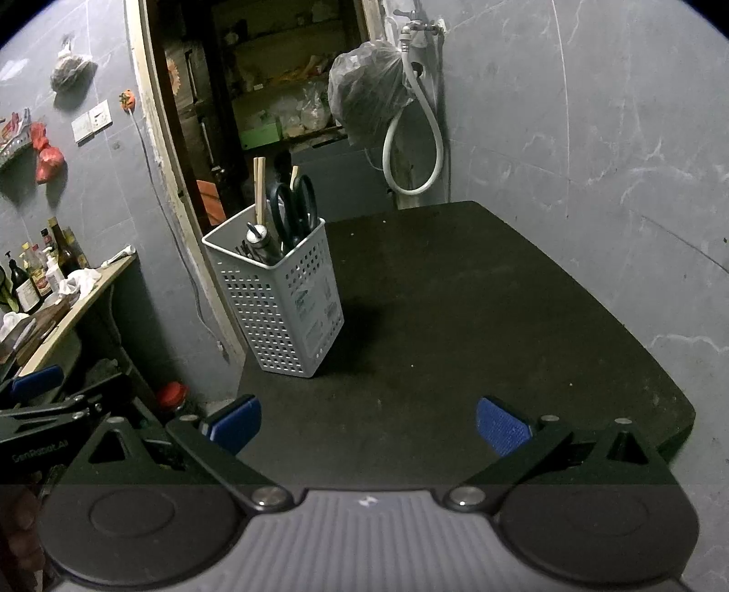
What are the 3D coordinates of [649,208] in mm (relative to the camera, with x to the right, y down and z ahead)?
(296, -117, 255)

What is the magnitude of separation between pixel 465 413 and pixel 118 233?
3.953 ft

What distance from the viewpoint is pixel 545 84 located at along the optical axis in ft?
1.155

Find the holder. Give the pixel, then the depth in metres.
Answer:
[278, 292], 0.299 metres

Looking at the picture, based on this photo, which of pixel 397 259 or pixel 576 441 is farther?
pixel 397 259

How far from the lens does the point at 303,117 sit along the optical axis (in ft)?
6.188

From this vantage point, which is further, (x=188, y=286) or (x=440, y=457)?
(x=188, y=286)

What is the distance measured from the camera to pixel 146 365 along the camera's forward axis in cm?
121.4

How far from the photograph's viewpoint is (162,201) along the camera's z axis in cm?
89.4

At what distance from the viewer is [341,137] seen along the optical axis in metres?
1.226

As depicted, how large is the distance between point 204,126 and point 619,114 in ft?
5.953

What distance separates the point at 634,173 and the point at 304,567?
41.8cm

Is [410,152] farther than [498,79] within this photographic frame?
Yes

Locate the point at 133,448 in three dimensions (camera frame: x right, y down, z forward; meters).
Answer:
(-0.055, 0.030, 0.060)

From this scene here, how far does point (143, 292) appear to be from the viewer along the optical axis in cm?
104.5

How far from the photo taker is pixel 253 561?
0.036 meters

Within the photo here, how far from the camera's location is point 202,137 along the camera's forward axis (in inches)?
57.07

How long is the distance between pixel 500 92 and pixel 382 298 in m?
0.442
